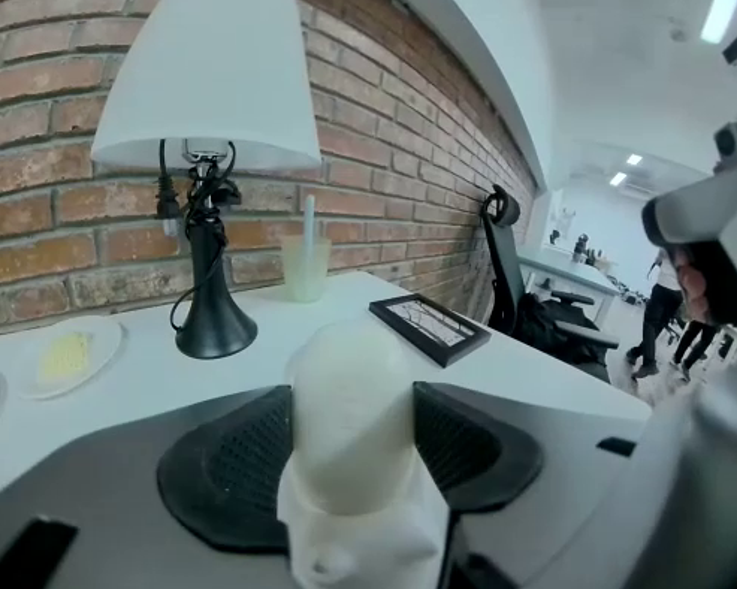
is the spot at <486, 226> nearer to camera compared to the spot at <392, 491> no
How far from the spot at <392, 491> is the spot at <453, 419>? about 5.2 centimeters
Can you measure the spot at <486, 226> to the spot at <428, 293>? about 33.6 centimeters
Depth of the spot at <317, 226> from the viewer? about 40.5 centimeters
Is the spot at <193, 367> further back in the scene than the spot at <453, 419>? yes
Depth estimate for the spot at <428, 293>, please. about 83.6 centimeters
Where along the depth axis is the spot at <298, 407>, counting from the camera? about 9.1 centimeters
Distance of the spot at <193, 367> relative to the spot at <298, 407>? about 17.0 centimeters
